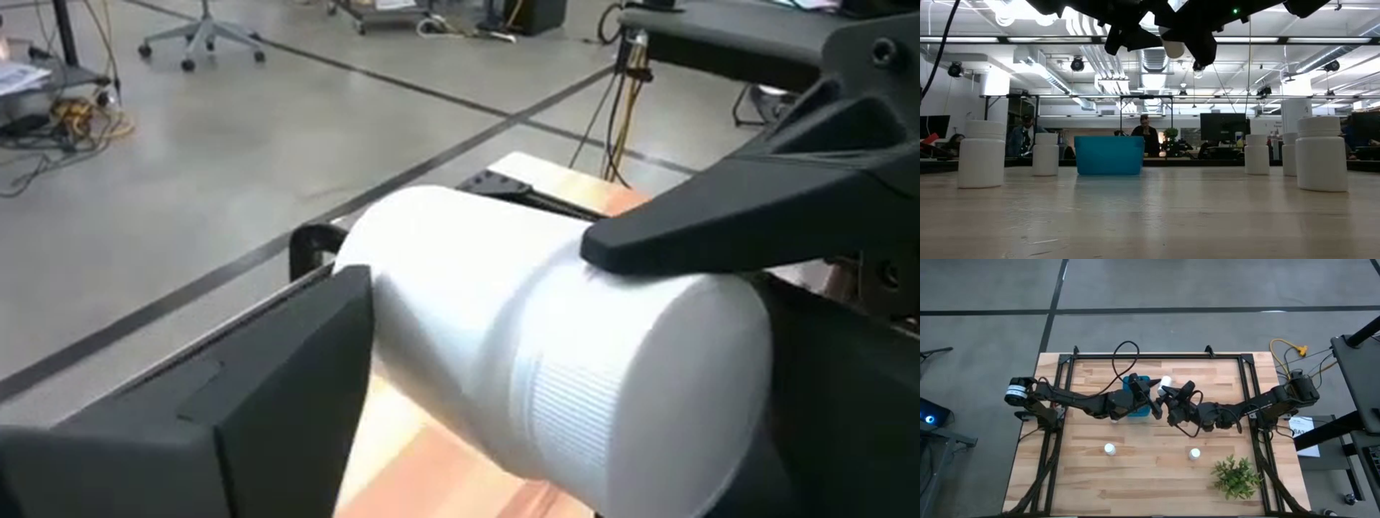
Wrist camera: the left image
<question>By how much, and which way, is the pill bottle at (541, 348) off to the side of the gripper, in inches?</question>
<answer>Left by 0.2in.</answer>
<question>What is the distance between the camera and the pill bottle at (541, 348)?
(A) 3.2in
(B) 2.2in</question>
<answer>A</answer>
